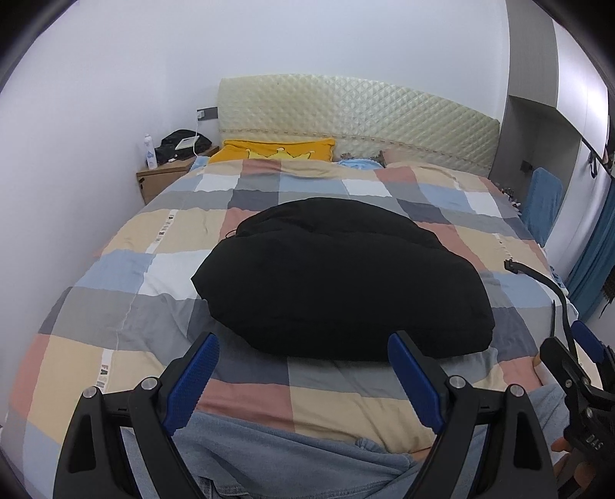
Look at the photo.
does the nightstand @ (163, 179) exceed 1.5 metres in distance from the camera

no

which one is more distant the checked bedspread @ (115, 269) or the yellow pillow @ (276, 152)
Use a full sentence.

As for the checked bedspread @ (115, 269) and the yellow pillow @ (276, 152), the farther away is the yellow pillow.

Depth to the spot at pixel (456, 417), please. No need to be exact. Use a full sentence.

Along the camera's viewing axis, the spot at pixel (456, 417) is 0.05 metres out.

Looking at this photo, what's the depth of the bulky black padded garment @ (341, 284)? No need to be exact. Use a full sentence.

From the look of it, the bulky black padded garment @ (341, 284) is 0.31 metres from the camera.

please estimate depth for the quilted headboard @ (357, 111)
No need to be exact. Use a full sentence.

From where the picture was taken, the quilted headboard @ (357, 111) is about 1.07 metres away.

